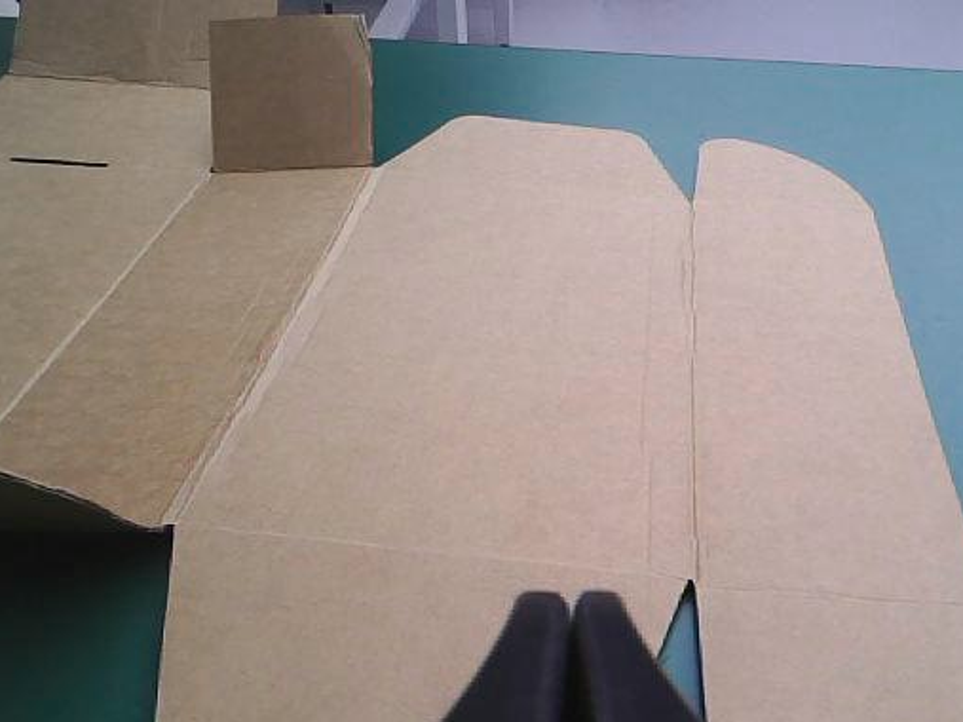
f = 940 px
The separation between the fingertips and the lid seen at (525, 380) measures 29.7 cm.
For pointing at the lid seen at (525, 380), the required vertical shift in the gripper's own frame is down.
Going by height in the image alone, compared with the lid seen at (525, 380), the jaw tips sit lower.
